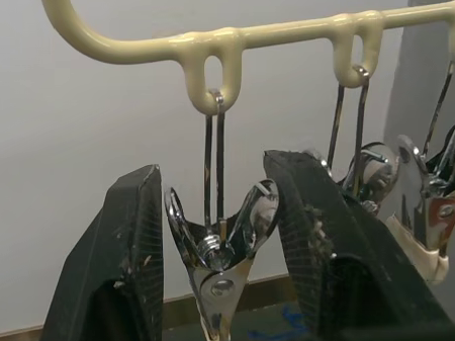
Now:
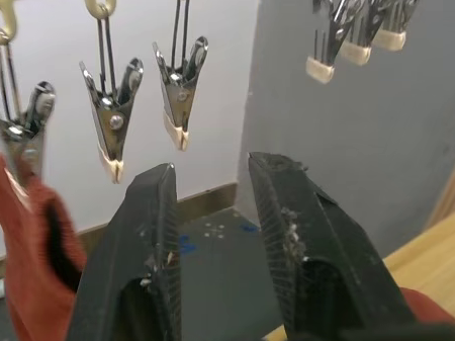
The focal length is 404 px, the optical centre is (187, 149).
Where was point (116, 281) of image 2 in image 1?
on the gripper
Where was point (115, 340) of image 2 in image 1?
on the gripper
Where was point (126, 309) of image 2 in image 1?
on the gripper
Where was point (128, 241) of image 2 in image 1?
on the gripper
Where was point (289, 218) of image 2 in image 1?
on the gripper
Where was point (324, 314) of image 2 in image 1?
on the gripper
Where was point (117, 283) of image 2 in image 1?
on the gripper
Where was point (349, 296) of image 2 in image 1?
on the gripper
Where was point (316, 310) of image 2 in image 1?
on the gripper
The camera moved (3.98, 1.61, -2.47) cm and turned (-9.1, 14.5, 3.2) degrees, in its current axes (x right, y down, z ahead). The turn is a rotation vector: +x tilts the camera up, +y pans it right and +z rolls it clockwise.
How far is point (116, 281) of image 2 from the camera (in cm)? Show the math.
Match in image 1: it moves with the camera, so can't triangulate
Estimated depth ≈ 6.5 cm
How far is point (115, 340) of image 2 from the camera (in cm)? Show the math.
Match in image 1: it moves with the camera, so can't triangulate
Estimated depth ≈ 6.1 cm
